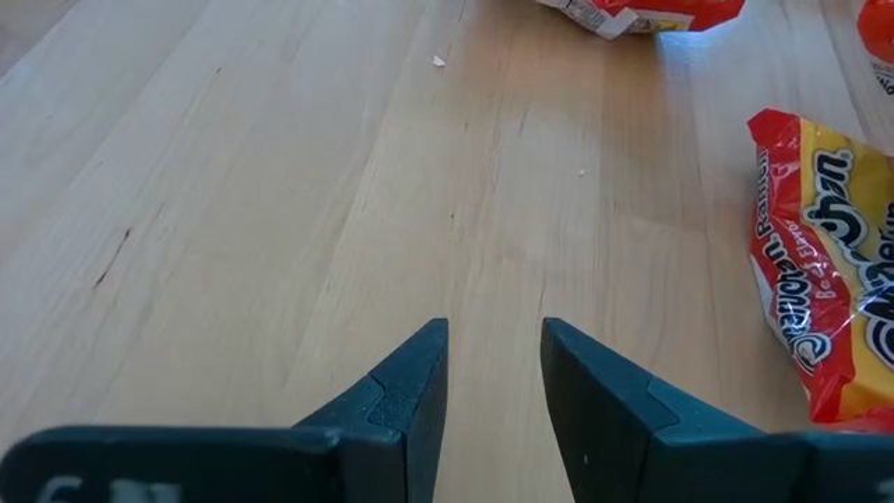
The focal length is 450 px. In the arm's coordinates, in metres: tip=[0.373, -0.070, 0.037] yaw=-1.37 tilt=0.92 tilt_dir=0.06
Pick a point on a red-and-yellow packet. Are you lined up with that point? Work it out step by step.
Red-and-yellow packet: at (824, 214)
Going straight down, the gripper lands at: (459, 384)
Gap right in the picture ≈ 0.131 m
Gap up in the picture ≈ 0.059 m
Picture right, in the arm's axes = (cos(yaw), sin(yaw)) = (cos(-1.37), sin(-1.37)) = (0.199, -0.980)
Picture up, in the arm's axes = (-sin(yaw), cos(yaw)) = (0.980, 0.199)
Move = gap right × picture right + gap up × picture up = 0.131 × (0.199, -0.980) + 0.059 × (0.980, 0.199) = (0.084, -0.117) m
Goal = tip + move = (0.373, -0.070) + (0.084, -0.117) = (0.457, -0.187) m
Length of the move = √(0.084² + (-0.117)²) = 0.144 m
Lined up (within 0.02 m)? 0.144 ≥ 0.02, so no
